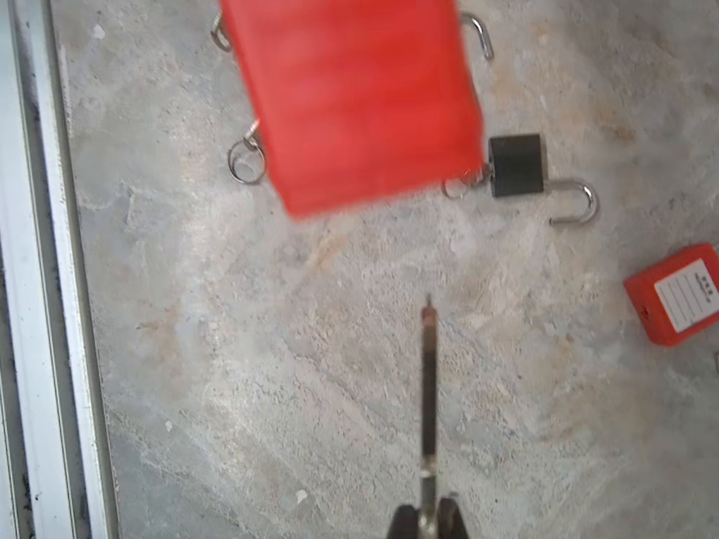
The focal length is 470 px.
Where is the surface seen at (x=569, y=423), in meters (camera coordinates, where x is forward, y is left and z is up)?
(0.262, -0.121, -0.083)

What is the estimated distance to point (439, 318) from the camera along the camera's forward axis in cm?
27.1

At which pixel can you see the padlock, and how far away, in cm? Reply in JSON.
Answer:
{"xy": [519, 165], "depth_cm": 25.8}

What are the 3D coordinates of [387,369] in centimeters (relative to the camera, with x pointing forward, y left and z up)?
(27.4, -1.8, -5.4)

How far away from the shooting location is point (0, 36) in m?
0.30

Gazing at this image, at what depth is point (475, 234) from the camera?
0.27m

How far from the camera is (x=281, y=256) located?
28.3 centimetres

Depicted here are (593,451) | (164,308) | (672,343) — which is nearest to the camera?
(672,343)

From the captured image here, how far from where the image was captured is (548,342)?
0.27 metres

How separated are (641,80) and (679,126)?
3.4 cm

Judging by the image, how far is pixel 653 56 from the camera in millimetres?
264

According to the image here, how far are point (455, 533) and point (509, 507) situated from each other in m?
0.21

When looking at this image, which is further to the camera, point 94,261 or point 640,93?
point 94,261

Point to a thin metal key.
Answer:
(428,391)

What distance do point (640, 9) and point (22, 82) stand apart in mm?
369

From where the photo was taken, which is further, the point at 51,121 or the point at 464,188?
the point at 51,121

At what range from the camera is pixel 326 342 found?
0.28 m

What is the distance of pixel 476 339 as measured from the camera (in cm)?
26.9

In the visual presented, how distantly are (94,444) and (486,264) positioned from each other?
0.783ft
